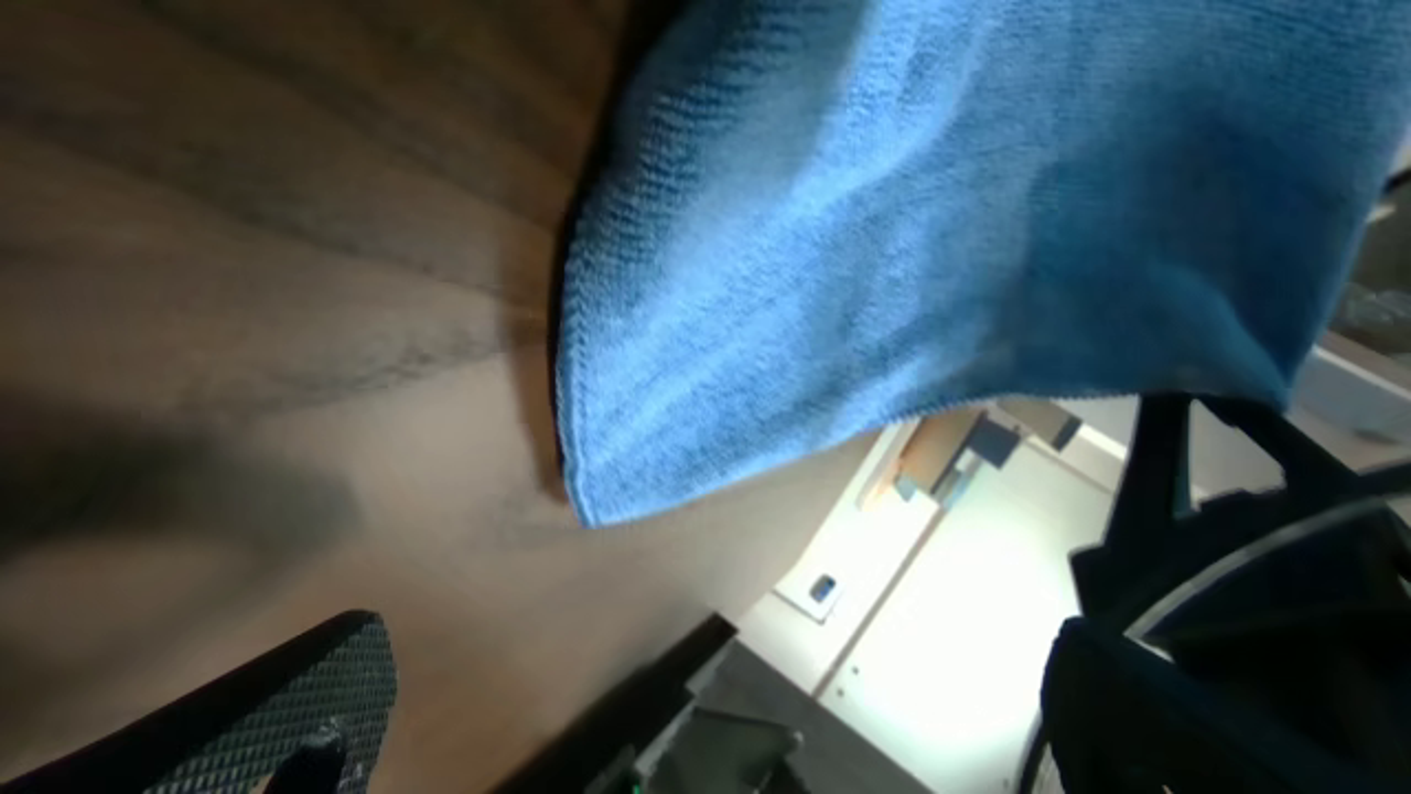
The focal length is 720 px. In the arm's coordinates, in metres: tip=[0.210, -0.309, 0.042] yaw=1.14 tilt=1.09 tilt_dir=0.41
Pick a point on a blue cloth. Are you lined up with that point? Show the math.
Blue cloth: at (949, 201)
Going straight down, the gripper lands at: (420, 437)
Gap right in the picture ≈ 0.129 m
Gap up in the picture ≈ -0.038 m (as if seen from straight overhead; perspective puts the point's pixel above the landing spot)
Picture right, in the arm's axes = (cos(yaw), sin(yaw)) = (cos(1.14), sin(1.14)) = (0.418, 0.909)
Picture up, in the arm's axes = (-sin(yaw), cos(yaw)) = (-0.909, 0.418)
Move = gap right × picture right + gap up × picture up = 0.129 × (0.418, 0.909) + (-0.038) × (-0.909, 0.418) = (0.088, 0.101) m
New position = tip + move = (0.210, -0.309) + (0.088, 0.101) = (0.298, -0.208) m
Length of the move = √(0.088² + 0.101²) = 0.134 m
Lined up (within 0.02 m)? 0.134 ≥ 0.02, so no
